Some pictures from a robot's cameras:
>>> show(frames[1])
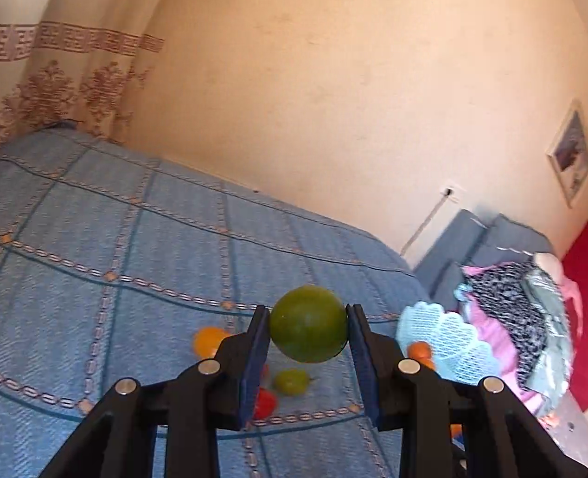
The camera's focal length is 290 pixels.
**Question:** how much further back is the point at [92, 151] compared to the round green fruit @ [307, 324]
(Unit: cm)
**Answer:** 25.0 cm

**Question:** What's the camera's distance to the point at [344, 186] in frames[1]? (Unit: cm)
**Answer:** 125.4 cm

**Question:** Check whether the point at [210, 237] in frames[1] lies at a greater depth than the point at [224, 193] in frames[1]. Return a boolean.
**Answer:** false

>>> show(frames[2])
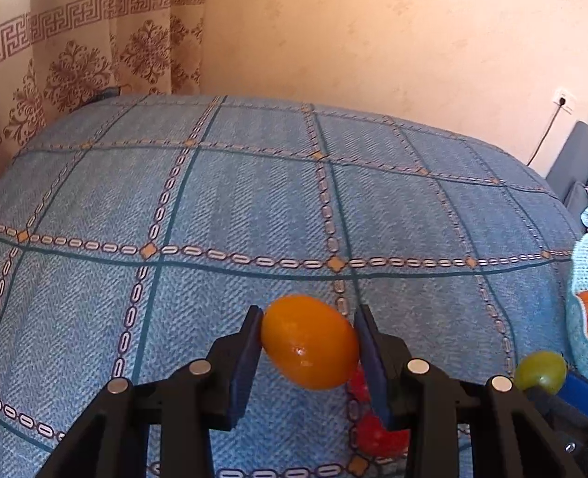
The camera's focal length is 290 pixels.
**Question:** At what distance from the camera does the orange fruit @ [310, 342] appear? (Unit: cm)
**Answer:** 10.0 cm

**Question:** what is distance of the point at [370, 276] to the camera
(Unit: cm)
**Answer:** 19.0 cm

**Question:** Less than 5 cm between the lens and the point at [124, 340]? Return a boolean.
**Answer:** false

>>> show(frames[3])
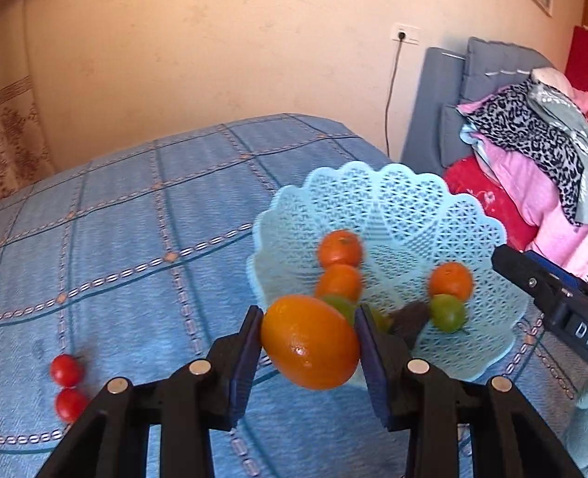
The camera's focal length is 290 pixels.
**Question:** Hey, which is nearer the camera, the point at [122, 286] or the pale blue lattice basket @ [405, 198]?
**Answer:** the point at [122, 286]

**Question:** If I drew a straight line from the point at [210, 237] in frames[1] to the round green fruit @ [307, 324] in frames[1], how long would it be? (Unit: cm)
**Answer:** 28.7 cm

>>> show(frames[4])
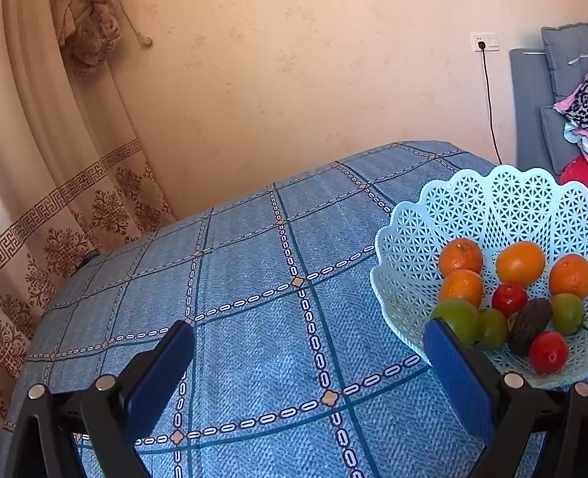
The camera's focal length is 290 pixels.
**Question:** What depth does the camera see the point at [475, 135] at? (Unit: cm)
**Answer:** 108.7 cm

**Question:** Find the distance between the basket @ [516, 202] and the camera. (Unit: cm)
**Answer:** 21.1 cm

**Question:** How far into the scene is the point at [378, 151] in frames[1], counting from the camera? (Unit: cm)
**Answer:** 118.6 cm

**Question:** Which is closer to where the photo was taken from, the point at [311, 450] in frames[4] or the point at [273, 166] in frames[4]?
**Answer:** the point at [311, 450] in frames[4]

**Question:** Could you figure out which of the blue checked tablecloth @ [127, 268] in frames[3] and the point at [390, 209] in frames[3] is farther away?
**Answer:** the point at [390, 209] in frames[3]

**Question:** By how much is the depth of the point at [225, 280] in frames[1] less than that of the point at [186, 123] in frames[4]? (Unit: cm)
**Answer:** 64.1 cm

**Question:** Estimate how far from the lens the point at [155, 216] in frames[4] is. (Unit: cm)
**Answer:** 105.2 cm

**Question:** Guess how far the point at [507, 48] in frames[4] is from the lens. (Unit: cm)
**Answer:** 85.1 cm

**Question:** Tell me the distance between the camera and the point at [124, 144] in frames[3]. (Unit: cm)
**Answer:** 88.7 cm

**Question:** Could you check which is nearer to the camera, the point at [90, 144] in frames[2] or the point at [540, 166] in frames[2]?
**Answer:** the point at [90, 144] in frames[2]

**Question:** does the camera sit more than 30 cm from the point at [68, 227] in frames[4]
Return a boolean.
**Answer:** true

